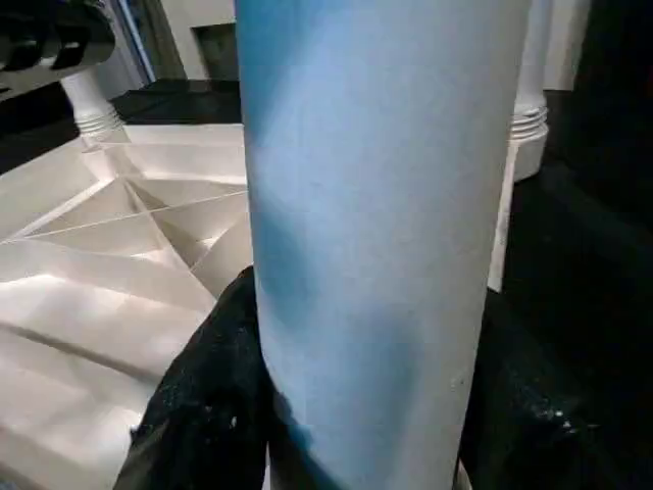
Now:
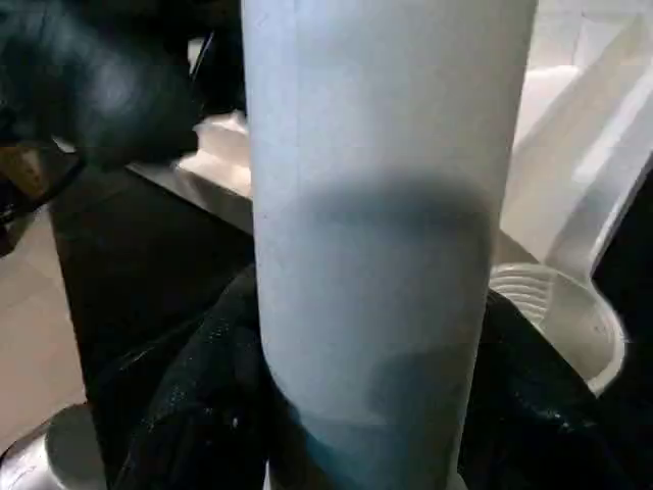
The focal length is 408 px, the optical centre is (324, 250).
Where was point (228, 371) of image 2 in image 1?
on the gripper
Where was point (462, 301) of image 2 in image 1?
on the gripper
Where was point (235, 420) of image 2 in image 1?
on the gripper
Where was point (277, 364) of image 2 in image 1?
moved
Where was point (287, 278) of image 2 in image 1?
moved
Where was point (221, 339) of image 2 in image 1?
on the gripper
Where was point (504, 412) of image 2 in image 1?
on the gripper
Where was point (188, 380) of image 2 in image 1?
on the gripper
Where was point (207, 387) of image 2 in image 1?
on the gripper
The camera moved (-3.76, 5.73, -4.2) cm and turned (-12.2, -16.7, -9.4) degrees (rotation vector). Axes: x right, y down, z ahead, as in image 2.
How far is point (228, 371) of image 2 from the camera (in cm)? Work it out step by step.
Match in image 1: it moves with the camera, so can't triangulate
Depth ≈ 6.7 cm
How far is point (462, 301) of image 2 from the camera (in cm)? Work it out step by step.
Match in image 1: it moves with the camera, so can't triangulate
Depth ≈ 6.2 cm
